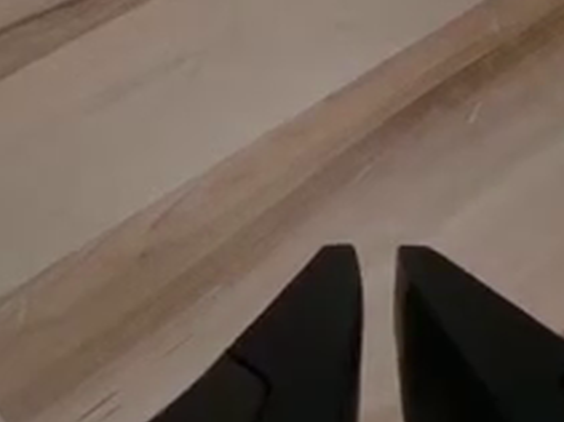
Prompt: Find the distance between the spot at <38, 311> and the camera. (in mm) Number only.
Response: 212

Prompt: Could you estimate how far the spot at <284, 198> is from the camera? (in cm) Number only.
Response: 22.9

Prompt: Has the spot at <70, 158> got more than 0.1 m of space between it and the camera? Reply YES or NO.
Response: YES.

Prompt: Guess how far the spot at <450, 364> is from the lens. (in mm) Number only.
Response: 80

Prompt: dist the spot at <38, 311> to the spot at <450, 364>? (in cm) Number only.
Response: 15.2

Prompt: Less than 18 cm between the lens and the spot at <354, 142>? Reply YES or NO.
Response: NO.

